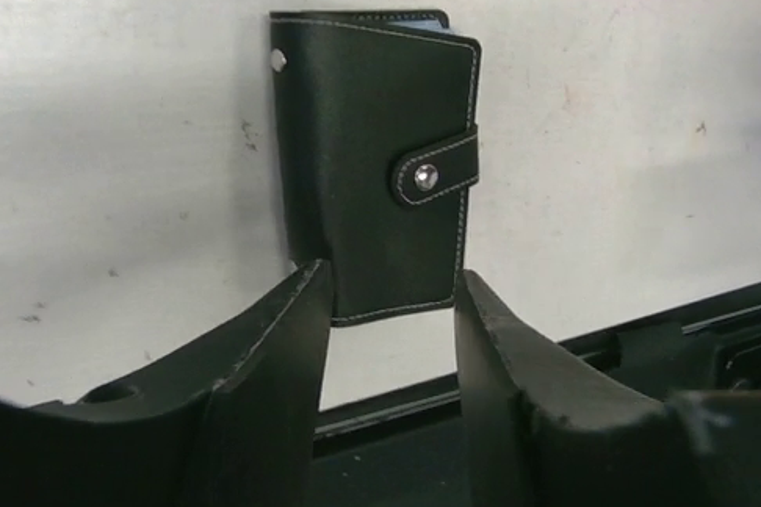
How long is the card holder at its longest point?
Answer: Approximately 11.0 cm.
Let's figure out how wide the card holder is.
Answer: I'd estimate 7.5 cm.
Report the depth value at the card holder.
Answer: Close to 21.1 cm.
